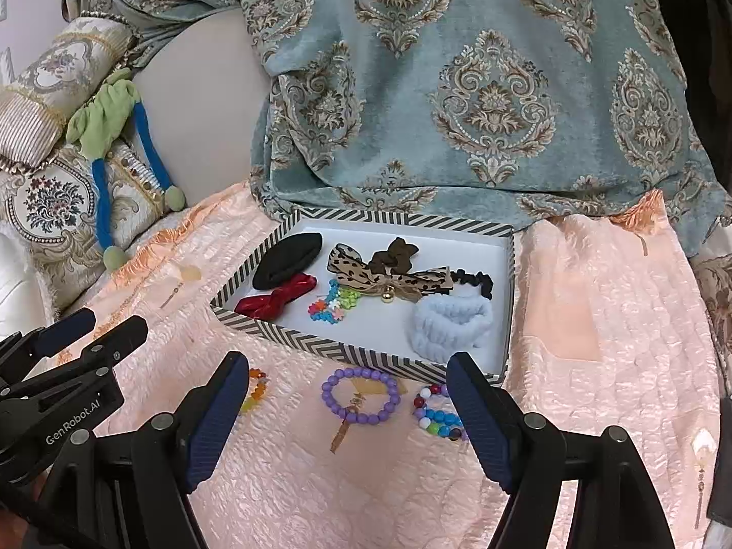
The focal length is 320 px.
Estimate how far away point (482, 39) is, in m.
0.369
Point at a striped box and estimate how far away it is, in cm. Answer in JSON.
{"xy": [418, 370], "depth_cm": 25.5}
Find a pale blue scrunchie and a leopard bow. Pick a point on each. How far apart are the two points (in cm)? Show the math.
Pale blue scrunchie: at (446, 326), depth ≈ 25.7 cm
Leopard bow: at (347, 264), depth ≈ 34.7 cm
Difference across the image ≈ 10.1 cm
Depth difference = 34.7 - 25.7 = 9.0 cm
Distance = sqrt(difference across the image^2 + depth difference^2) = sqrt(10.1^2 + 9.0^2) = 13.5 cm
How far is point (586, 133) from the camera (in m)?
0.339
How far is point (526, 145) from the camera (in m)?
0.405
